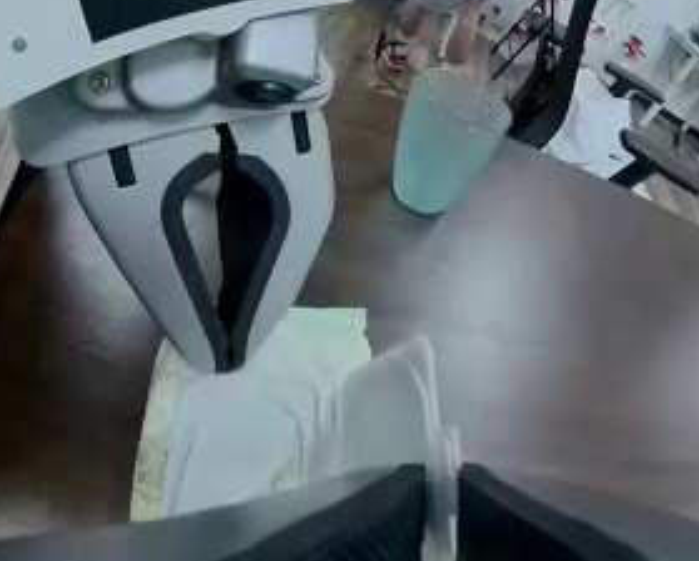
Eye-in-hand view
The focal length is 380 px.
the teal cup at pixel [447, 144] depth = 25.2 centimetres.
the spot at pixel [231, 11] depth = 9.3 centimetres.
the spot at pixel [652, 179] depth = 195.2 centimetres.
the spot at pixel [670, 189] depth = 194.9 centimetres.
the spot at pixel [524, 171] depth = 38.0 centimetres.
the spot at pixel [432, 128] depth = 25.2 centimetres.
